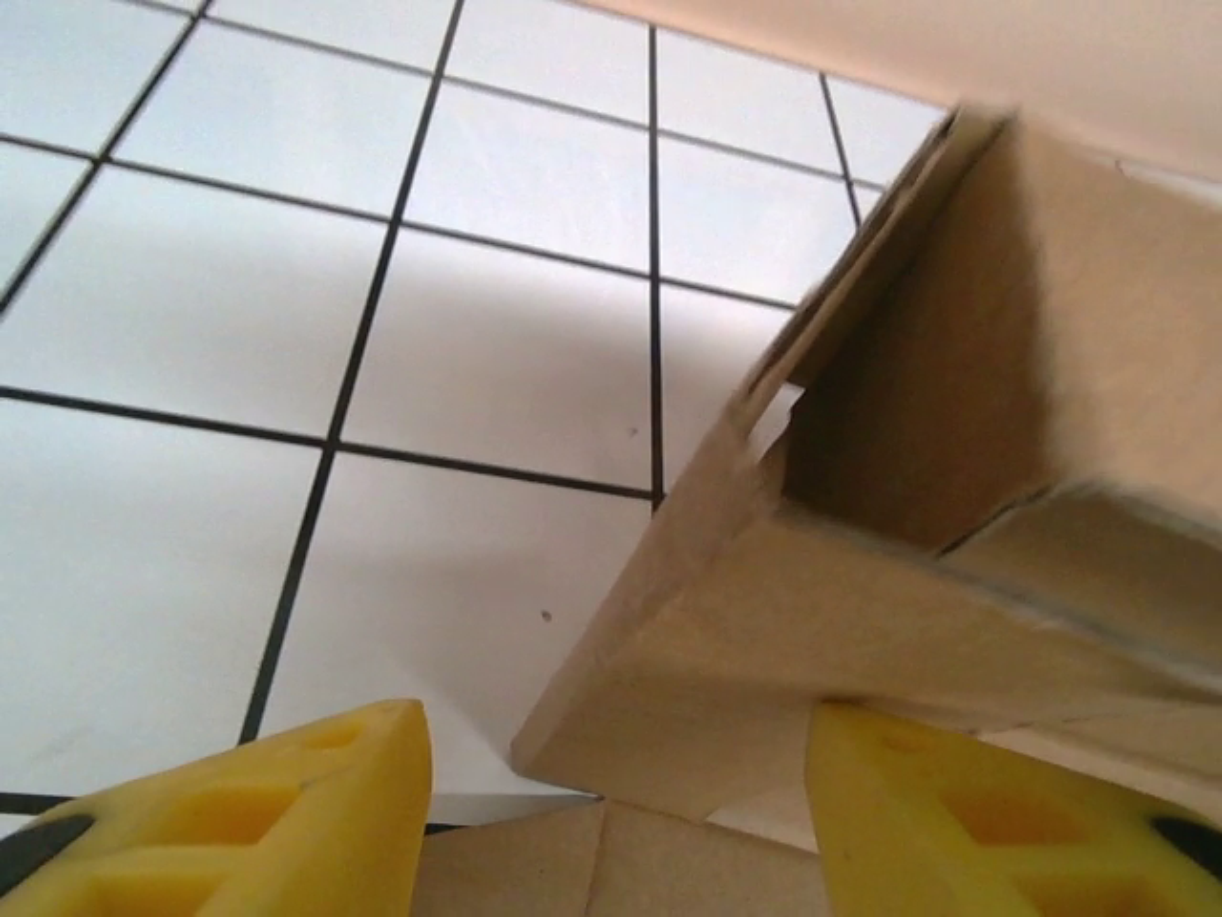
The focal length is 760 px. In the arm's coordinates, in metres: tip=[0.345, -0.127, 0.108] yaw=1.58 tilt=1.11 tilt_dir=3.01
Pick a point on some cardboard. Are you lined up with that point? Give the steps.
Cardboard: pixel (982, 291)
Spot straight below the gripper: (497, 858)
Gap right in the picture ≈ 0.016 m
Gap up in the picture ≈ 0.024 m
Picture right, in the arm's axes = (cos(yaw), sin(yaw)) = (cos(1.58), sin(1.58)) = (-0.009, 1.000)
Picture up, in the arm's axes = (-sin(yaw), cos(yaw)) = (-1.000, -0.009)
Move = gap right · picture right + gap up · picture up = 0.016 · (-0.009, 1.000) + 0.024 · (-1.000, -0.009) = (-0.024, 0.016) m
New position = tip + move = (0.345, -0.127) + (-0.024, 0.016) = (0.321, -0.111) m
Distance to move = √((-0.024)² + 0.016²) = 0.029 m
Lined up (within 0.02 m)? 0.029 ≥ 0.02, so no
